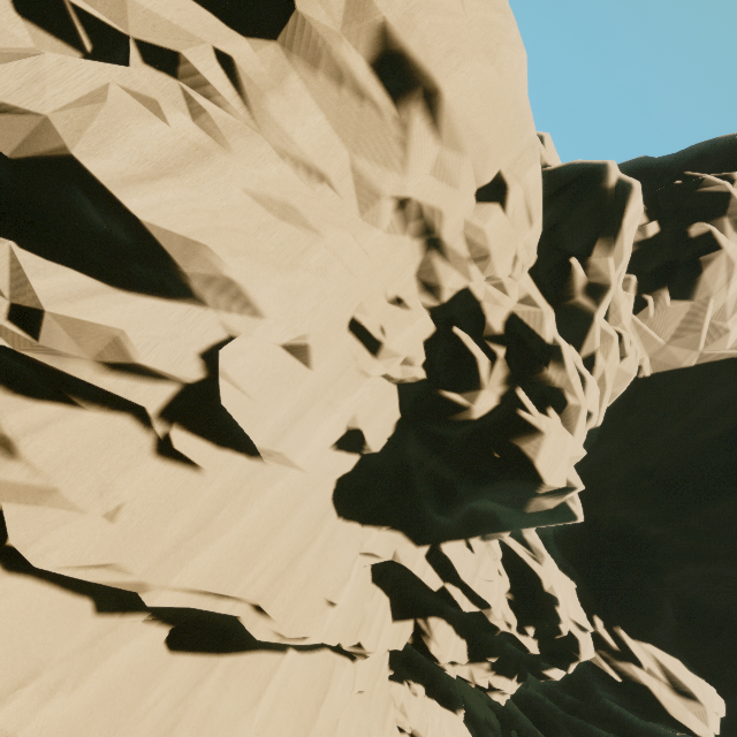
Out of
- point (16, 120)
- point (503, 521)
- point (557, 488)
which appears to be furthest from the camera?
point (503, 521)

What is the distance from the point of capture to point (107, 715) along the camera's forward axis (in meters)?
6.16

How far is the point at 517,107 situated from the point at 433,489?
34.7 ft

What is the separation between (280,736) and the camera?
337 inches

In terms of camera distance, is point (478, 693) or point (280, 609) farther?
point (478, 693)

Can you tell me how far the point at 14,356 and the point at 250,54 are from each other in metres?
5.43

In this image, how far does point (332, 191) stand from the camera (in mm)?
6973

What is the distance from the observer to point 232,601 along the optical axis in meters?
7.46

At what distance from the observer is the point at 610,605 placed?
1964 centimetres

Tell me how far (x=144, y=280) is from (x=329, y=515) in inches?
277

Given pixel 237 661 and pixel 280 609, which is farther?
pixel 237 661

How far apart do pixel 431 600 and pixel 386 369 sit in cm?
1082

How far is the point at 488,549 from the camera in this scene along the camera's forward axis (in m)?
15.0

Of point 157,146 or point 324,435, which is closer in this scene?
point 157,146

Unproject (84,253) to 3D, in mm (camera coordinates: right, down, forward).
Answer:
(-4104, -1657, 5328)

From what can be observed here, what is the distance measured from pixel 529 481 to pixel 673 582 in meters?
19.5

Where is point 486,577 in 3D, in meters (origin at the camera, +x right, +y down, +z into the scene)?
(4.53, 8.02, 14.14)

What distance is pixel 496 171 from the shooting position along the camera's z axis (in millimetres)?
9000

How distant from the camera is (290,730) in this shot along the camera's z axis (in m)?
8.83

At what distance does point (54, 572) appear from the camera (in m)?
6.10

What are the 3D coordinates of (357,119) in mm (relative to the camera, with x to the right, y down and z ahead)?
(-189, -4300, 6355)

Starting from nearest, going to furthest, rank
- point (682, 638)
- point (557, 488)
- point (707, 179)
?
point (557, 488) < point (707, 179) < point (682, 638)

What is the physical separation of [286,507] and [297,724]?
18.2 feet
